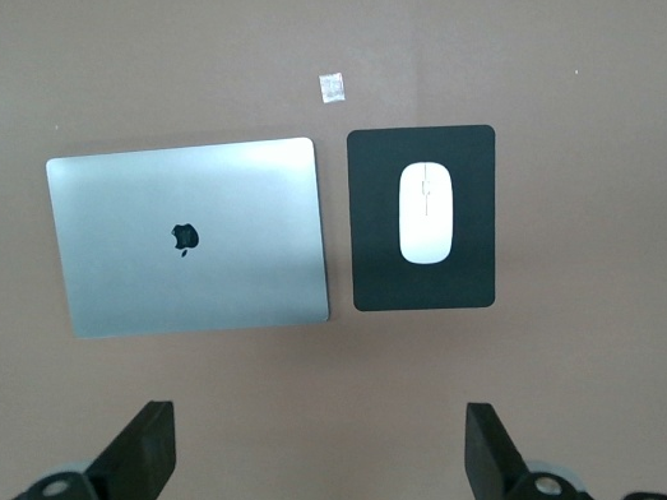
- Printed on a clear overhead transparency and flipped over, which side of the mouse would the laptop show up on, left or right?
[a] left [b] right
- b
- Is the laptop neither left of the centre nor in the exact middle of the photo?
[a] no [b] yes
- a
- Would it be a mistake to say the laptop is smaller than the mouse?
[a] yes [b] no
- a
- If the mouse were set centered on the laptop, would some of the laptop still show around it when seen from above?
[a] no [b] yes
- b
